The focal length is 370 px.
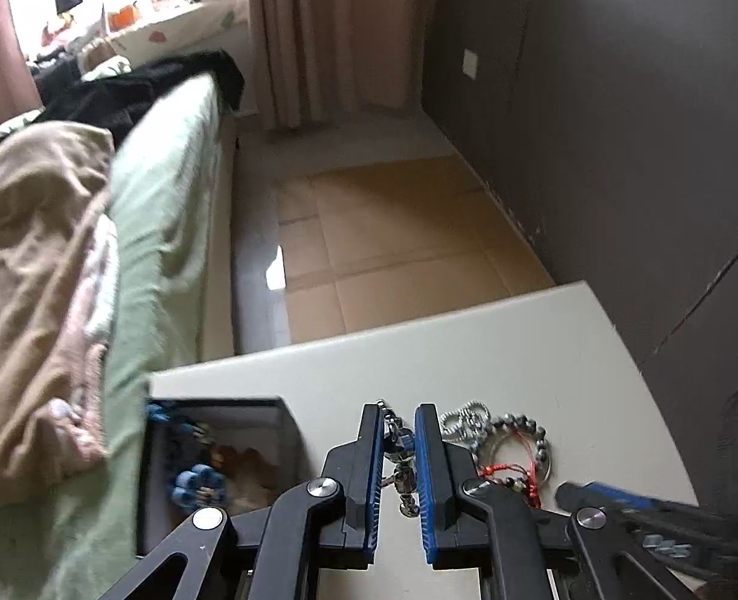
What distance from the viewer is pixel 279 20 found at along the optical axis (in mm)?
1010

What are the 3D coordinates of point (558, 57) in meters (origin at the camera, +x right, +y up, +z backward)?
(0.422, 0.570, -0.642)

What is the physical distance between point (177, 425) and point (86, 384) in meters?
0.16

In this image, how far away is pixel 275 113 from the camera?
1.33 metres

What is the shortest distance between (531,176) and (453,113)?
1.711ft

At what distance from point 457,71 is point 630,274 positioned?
936mm

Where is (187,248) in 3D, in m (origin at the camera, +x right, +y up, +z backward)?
(-0.292, 0.084, -0.543)

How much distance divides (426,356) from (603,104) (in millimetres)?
676

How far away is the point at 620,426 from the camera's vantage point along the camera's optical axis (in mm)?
247

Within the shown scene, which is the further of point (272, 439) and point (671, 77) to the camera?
point (671, 77)

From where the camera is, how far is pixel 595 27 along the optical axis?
500 millimetres

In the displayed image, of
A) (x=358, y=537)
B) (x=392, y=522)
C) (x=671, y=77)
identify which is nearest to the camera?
(x=358, y=537)

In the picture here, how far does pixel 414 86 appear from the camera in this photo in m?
1.42

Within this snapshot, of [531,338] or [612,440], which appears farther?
[531,338]

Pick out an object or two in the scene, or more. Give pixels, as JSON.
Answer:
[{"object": "silver chain", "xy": [401, 473]}]

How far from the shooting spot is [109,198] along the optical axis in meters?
0.47

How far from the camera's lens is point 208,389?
0.947ft

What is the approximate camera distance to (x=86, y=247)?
14.94 inches
